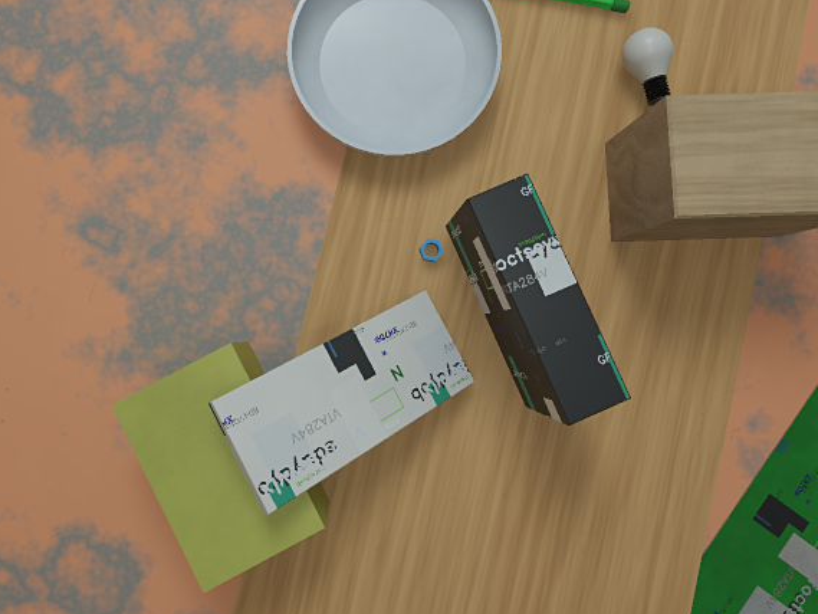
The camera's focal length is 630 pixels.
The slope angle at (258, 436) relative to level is 26 degrees.
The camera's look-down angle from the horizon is 85 degrees.
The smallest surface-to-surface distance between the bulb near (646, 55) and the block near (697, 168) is 2.0 cm.
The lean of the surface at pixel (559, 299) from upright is 90 degrees.
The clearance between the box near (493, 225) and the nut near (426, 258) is 0.8 cm.
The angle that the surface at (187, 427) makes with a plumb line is 90 degrees.
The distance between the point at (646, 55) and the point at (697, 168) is 10.0 cm.
